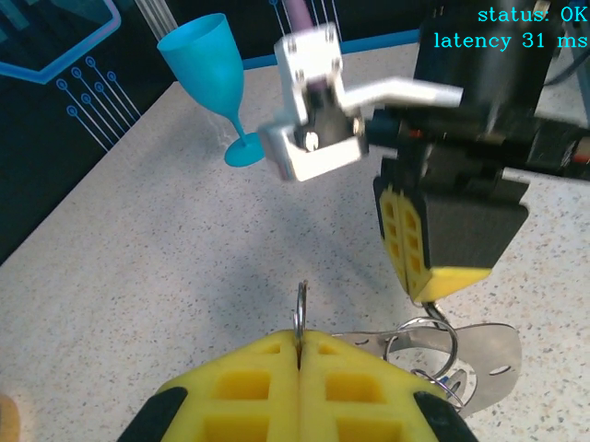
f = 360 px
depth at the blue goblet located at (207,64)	38 cm
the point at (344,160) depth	14 cm
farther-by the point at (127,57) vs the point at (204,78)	30 cm
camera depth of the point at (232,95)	42 cm
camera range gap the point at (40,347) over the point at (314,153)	24 cm
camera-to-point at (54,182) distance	58 cm
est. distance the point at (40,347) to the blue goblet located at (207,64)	35 cm
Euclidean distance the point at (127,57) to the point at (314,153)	71 cm
